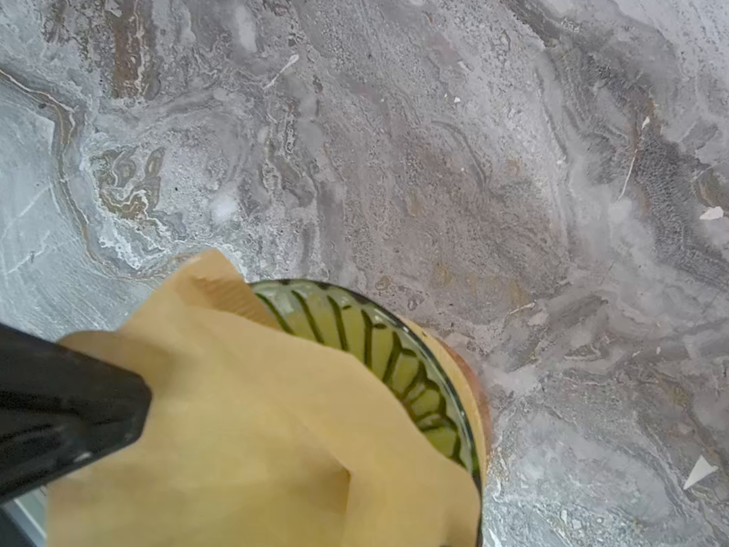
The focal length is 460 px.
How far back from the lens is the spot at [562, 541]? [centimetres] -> 21.6
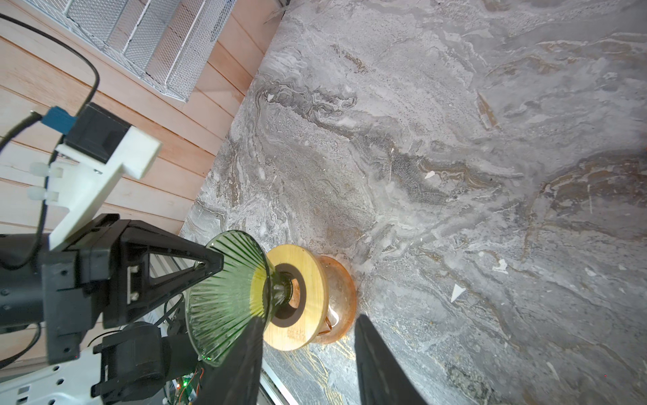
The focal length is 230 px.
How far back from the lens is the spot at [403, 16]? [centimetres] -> 38.3
